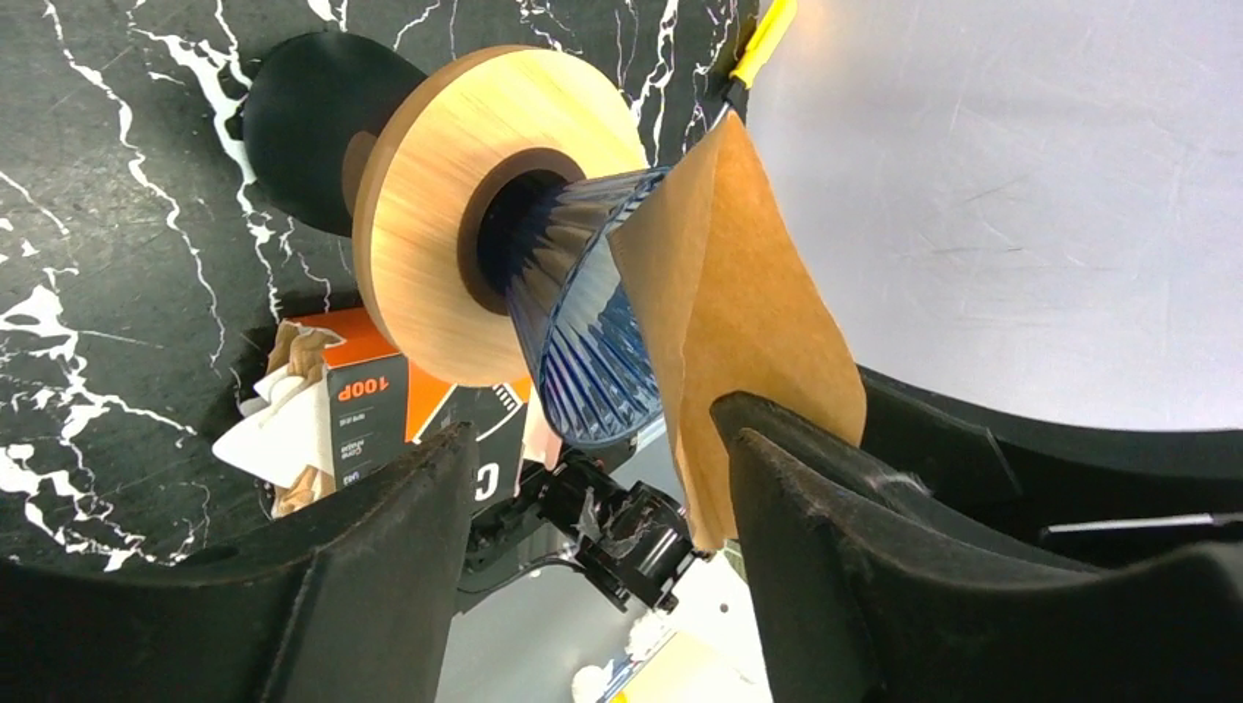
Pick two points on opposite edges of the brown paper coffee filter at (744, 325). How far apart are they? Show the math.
Real span ≈ 4.1 cm
Edge pixels: (650, 352), (822, 304)
Span in the image = √((822 − 650)² + (352 − 304)²) = 179 px
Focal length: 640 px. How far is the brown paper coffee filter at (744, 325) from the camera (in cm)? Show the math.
Depth = focal length × real span ÷ span in the image = 640 × 4.1 ÷ 179 = 14.7 cm
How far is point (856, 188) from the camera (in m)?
0.534
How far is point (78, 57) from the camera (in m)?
0.225
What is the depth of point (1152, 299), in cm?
43.7
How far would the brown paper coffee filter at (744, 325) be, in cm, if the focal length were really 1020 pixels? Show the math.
Depth = focal length × real span ÷ span in the image = 1020 × 4.1 ÷ 179 = 23.4 cm
